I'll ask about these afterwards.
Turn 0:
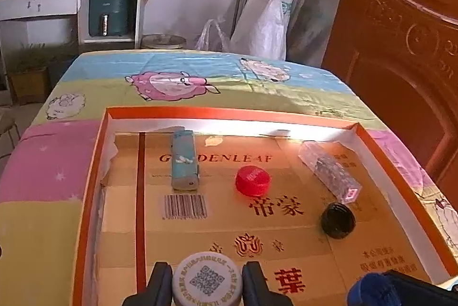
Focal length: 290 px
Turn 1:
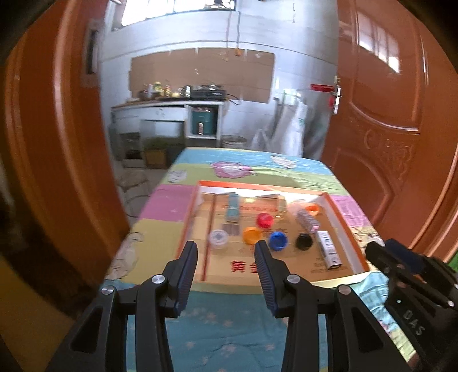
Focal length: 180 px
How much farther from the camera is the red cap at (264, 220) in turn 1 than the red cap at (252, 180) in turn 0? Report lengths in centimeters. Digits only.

6.0

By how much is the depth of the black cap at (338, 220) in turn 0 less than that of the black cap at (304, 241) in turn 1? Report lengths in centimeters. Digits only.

4.2

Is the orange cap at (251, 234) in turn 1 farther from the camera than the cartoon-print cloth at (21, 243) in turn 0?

Yes.

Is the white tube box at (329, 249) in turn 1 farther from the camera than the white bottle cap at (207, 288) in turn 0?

Yes.

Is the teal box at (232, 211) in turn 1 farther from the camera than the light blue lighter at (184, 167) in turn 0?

Yes.

